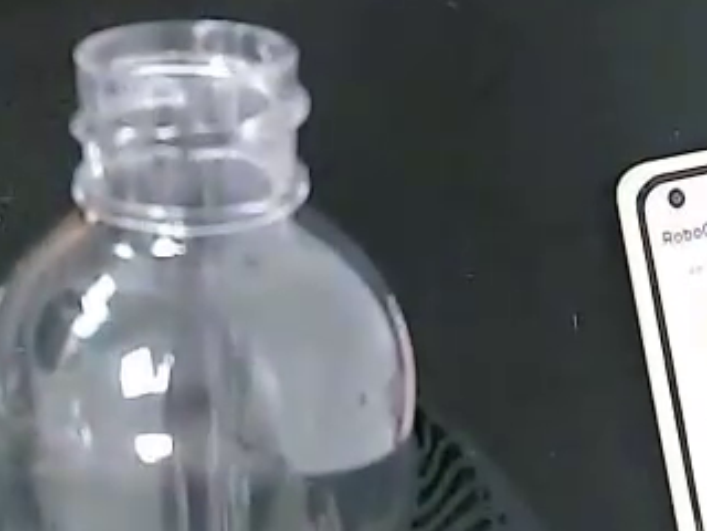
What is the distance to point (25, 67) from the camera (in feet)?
0.725

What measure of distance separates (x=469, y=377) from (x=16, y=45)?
13.3 cm

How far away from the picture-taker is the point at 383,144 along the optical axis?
0.248 metres

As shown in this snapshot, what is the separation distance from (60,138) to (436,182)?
0.092 metres

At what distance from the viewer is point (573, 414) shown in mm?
259

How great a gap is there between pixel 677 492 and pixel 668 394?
2.5cm

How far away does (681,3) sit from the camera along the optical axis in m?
0.277

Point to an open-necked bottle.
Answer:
(191, 403)

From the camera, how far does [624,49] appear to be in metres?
0.271

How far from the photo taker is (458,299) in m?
0.250

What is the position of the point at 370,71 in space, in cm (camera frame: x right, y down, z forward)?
(0.4, -4.8, 24.9)

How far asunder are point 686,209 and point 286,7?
0.119m

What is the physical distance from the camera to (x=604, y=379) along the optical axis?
26.3 cm

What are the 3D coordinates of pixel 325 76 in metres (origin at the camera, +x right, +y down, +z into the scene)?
(-0.007, -0.046, 0.245)

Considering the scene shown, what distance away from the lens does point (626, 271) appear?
267mm
